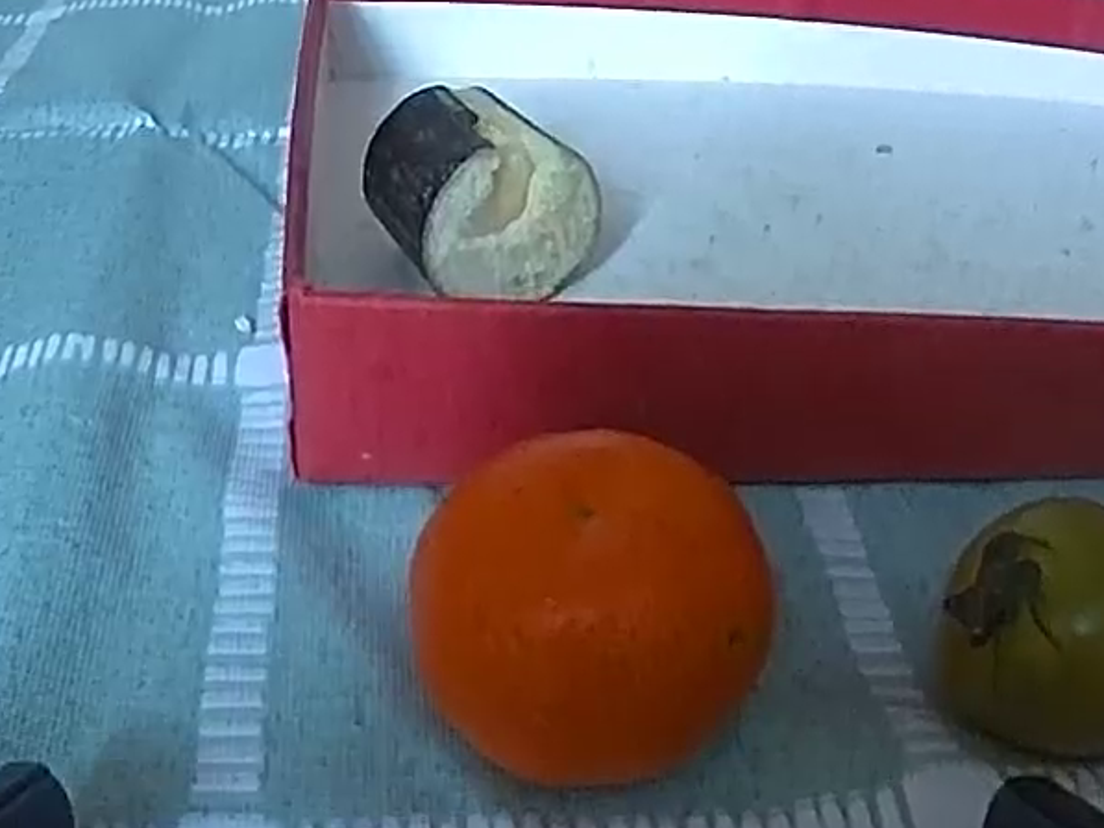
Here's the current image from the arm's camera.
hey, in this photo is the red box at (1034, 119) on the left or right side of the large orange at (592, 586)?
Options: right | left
right

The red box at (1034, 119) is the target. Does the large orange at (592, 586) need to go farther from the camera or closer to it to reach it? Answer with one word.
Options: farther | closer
farther

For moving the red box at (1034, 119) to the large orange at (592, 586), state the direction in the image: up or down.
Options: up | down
down

